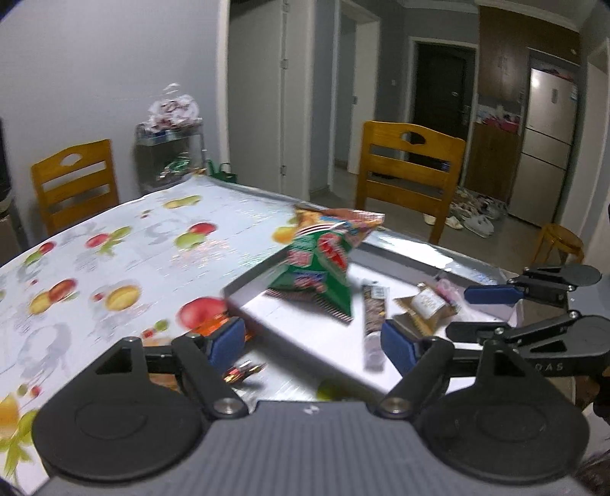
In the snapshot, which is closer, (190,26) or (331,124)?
(190,26)

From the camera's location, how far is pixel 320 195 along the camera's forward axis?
2.757 metres

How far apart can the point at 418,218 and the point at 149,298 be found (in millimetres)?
2400

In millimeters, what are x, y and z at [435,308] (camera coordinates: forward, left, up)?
(279, -135, -58)

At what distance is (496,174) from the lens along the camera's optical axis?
2.723 meters

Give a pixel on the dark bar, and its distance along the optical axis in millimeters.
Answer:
[373, 312], 295 millimeters

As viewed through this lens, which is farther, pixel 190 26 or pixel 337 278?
pixel 190 26

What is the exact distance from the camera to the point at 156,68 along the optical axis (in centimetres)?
111.1

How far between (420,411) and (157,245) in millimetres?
481

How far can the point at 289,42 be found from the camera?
1939 mm

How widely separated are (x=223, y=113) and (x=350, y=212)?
1.663 metres

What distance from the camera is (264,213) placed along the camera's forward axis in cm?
53.6

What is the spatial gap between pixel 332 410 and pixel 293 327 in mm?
244

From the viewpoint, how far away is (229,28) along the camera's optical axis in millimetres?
2067

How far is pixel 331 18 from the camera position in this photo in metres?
1.902

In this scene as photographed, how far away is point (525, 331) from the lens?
0.490ft

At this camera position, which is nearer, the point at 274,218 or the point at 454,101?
the point at 274,218

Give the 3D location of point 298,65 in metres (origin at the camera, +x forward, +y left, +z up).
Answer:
(2.009, 0.093, 1.606)
